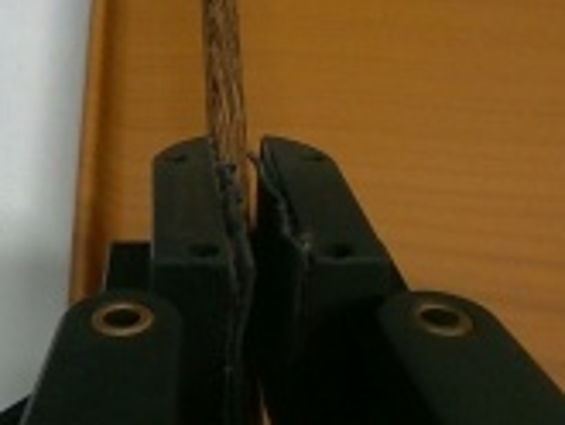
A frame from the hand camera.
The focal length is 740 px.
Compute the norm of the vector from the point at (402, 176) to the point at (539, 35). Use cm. About 7.2 cm apart.
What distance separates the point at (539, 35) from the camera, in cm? 21.4 cm, roughly.
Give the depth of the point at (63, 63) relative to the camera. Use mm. 167 mm, roughly.
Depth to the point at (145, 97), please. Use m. Depth: 0.163 m.
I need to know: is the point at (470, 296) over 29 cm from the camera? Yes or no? no
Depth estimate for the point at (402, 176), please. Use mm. Somewhere near 173 mm.
